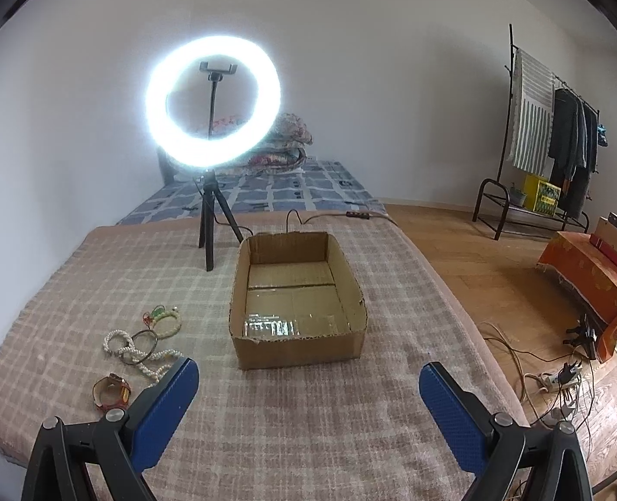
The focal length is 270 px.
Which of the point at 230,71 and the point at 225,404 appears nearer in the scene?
the point at 225,404

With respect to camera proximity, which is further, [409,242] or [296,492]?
[409,242]

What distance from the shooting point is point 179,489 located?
163 millimetres

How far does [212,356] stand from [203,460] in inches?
5.88

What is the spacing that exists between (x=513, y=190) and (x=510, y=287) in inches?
36.84

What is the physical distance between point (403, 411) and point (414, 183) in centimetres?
192.5

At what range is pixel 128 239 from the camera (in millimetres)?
644

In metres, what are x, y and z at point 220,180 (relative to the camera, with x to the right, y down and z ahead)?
(-0.434, -0.357, 1.254)

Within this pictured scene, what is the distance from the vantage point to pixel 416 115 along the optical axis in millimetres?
1651

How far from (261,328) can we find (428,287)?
12.37 inches

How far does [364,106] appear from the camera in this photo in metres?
1.625

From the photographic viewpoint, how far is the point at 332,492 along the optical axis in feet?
0.576

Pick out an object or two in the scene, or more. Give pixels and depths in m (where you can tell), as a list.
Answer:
- cable [357,215]
- box [301,301]: 0.430 m
- watch [112,389]: 0.256 m

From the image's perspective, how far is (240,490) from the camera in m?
0.174

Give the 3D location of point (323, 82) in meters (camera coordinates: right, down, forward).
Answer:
(0.102, -1.132, 1.537)

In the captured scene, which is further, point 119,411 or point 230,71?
point 230,71

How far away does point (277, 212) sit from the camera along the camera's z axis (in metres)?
0.798

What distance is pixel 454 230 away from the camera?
1.621 m
